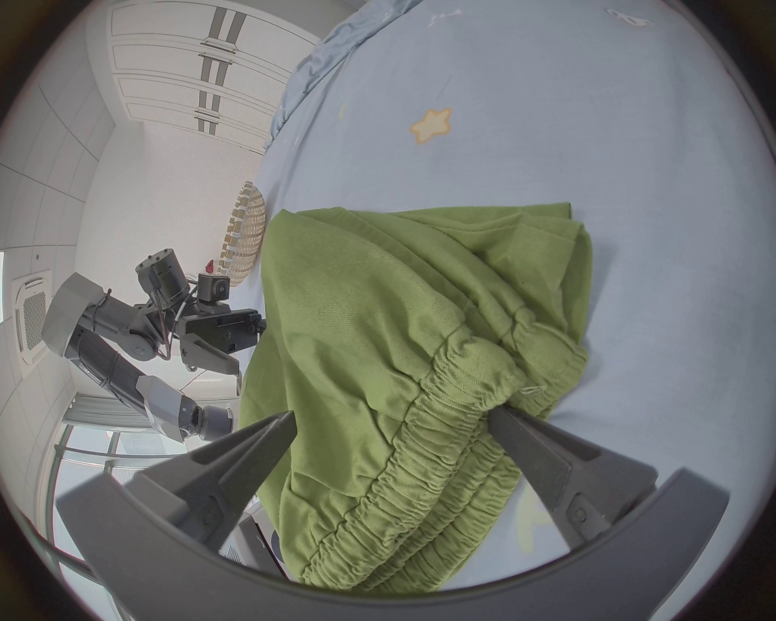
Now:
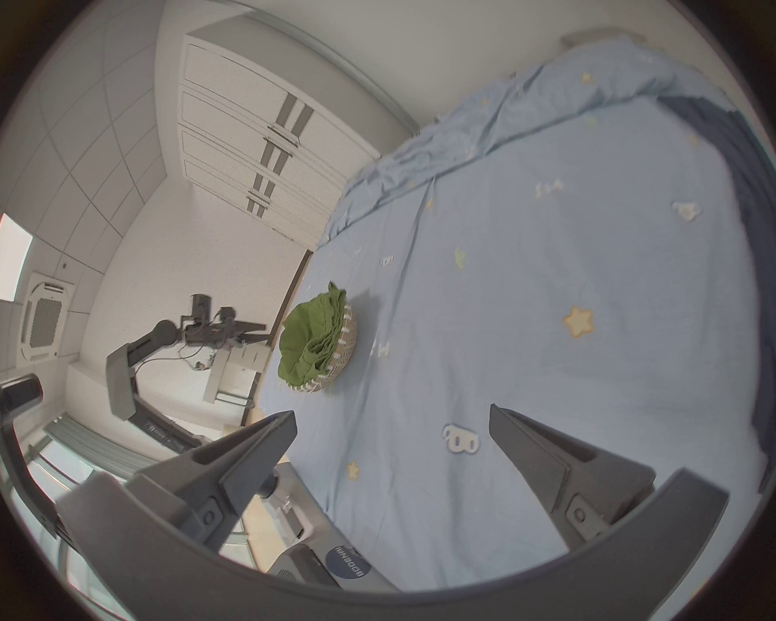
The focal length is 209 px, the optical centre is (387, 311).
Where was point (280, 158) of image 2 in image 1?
[220, 69]
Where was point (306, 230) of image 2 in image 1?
[258, 134]
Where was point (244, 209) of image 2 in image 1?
[196, 130]
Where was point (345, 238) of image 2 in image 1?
[282, 132]
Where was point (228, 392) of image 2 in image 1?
hidden
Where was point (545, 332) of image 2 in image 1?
[387, 152]
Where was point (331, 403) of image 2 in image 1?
[250, 292]
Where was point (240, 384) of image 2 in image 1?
hidden
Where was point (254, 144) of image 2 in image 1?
[190, 63]
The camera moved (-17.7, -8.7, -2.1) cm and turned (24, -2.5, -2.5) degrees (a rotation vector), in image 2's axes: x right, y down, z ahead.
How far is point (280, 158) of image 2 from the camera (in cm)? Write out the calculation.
Same point in image 1: (220, 69)
Lens distortion: too large to triangulate
Estimated depth ≈ 118.9 cm
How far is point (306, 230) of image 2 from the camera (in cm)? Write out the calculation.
Same point in image 1: (258, 134)
Lens distortion: too large to triangulate
Estimated depth ≈ 201.8 cm
